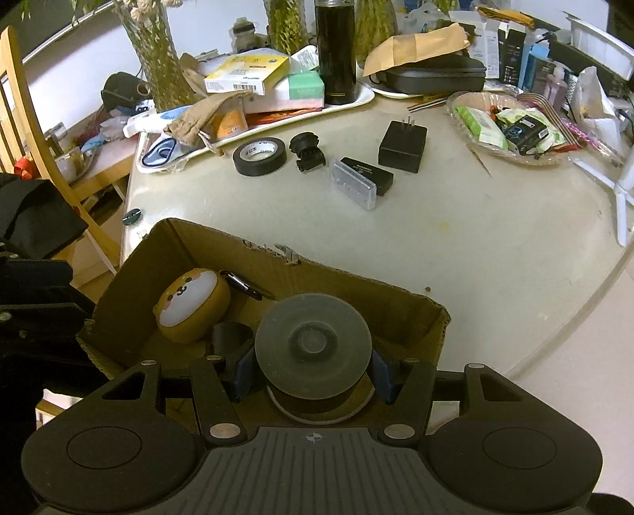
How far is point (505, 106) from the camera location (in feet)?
1.394

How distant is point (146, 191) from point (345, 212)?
0.990 feet

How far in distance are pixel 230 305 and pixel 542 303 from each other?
0.305 m

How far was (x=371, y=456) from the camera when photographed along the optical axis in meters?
0.046

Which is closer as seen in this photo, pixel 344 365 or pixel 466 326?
pixel 344 365

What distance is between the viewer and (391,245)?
0.944 ft

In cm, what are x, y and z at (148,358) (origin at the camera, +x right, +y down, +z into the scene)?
(-15.3, 7.7, 23.5)

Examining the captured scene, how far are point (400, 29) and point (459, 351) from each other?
0.786 m

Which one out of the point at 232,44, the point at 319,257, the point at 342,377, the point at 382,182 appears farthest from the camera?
the point at 232,44

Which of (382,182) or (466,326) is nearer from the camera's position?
(466,326)

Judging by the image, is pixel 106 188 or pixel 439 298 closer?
pixel 439 298

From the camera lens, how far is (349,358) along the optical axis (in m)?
0.125

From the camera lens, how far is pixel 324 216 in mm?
319

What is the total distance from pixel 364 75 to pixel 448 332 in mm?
445

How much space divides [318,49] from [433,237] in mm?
374

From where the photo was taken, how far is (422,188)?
330 millimetres

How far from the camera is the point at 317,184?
13.72 inches

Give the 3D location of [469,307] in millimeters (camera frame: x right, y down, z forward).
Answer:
(141, 29, 242)

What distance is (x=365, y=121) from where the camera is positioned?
1.411ft

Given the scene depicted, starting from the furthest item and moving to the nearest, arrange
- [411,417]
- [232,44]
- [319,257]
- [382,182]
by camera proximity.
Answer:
1. [232,44]
2. [382,182]
3. [319,257]
4. [411,417]

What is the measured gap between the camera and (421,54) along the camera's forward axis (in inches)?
14.61

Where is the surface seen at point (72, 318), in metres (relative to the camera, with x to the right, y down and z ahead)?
(-0.124, 0.022, 0.114)

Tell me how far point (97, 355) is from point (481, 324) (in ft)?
1.031
